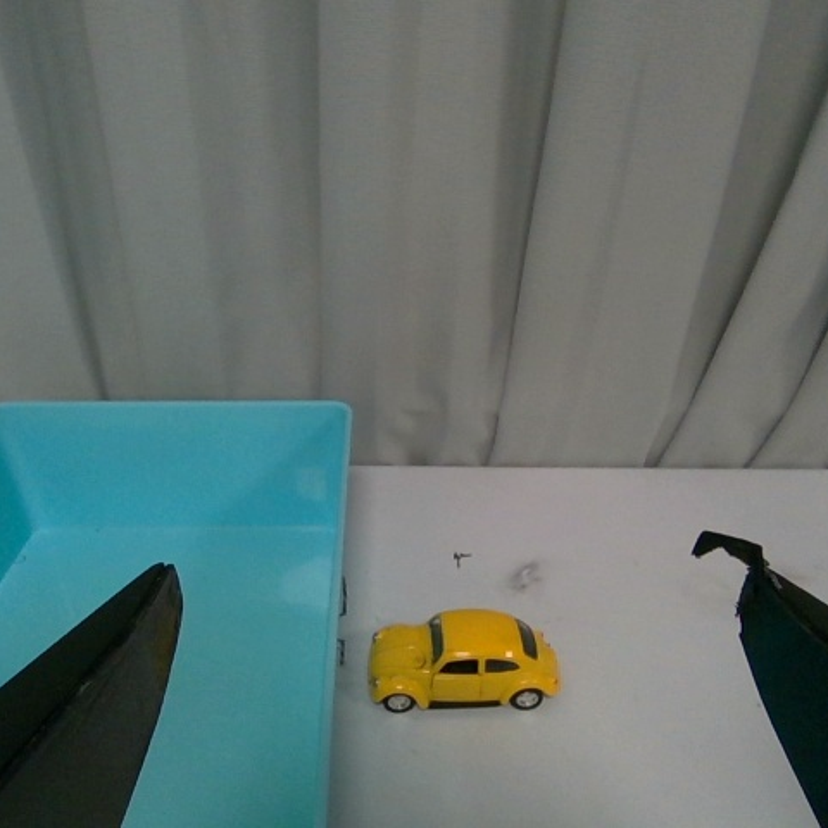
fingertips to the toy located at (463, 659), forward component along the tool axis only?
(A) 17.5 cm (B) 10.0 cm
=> (A) 17.5 cm
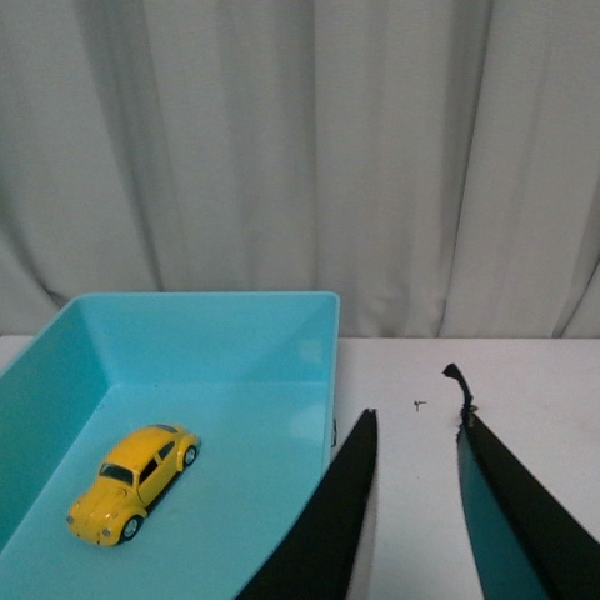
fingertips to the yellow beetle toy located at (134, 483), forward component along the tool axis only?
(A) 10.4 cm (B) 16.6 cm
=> (B) 16.6 cm
